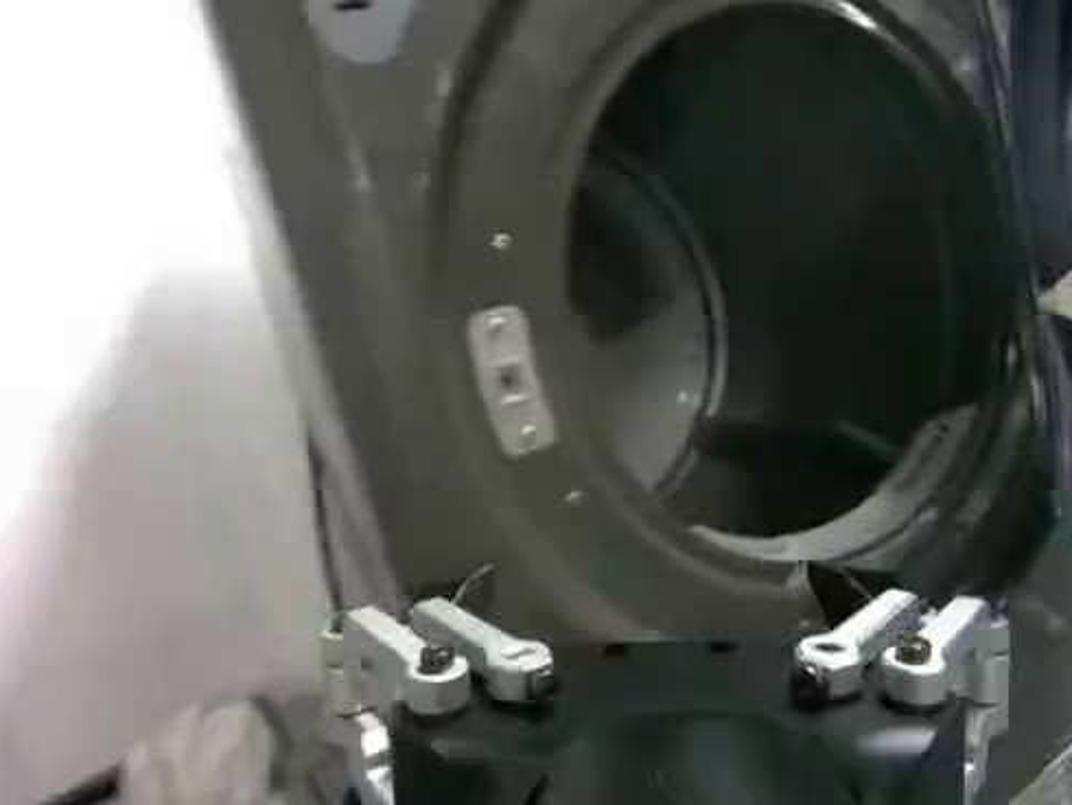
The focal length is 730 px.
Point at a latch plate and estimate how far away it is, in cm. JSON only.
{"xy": [510, 379], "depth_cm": 41.4}
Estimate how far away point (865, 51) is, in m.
0.540
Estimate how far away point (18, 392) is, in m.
0.973
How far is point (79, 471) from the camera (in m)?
0.999
